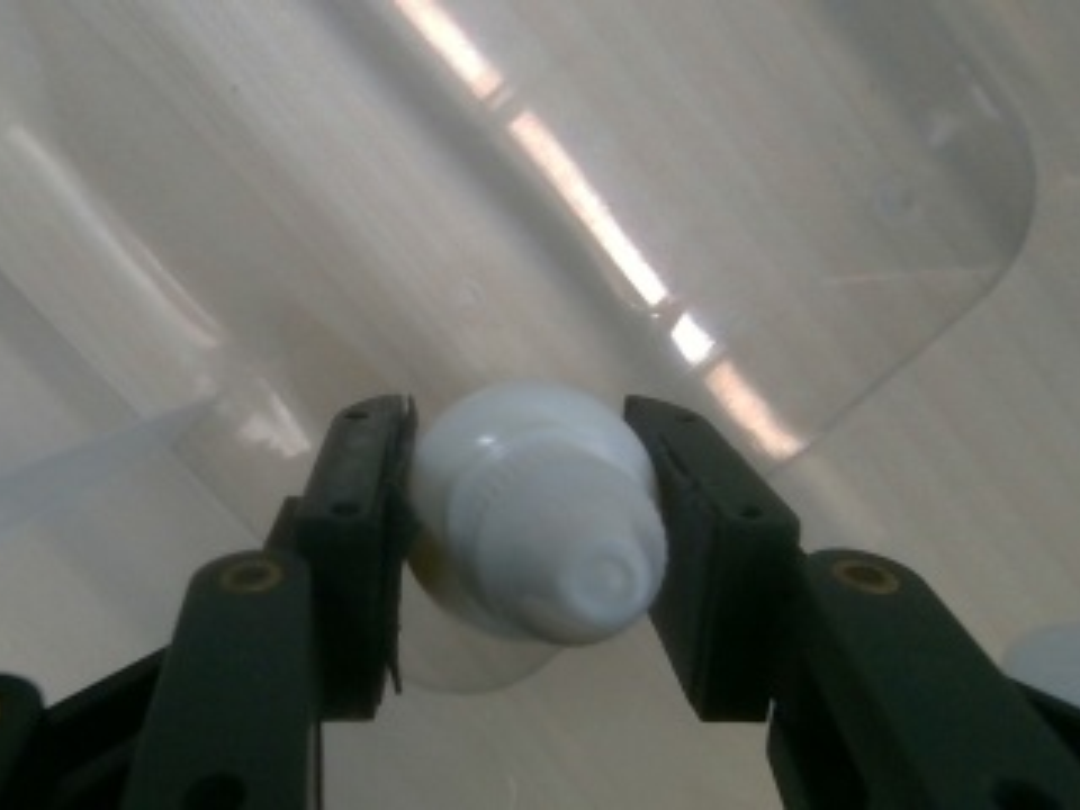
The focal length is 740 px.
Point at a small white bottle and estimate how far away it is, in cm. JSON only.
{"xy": [538, 558], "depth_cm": 7.1}
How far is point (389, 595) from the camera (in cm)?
8.0
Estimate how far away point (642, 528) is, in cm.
7.3
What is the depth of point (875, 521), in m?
0.16
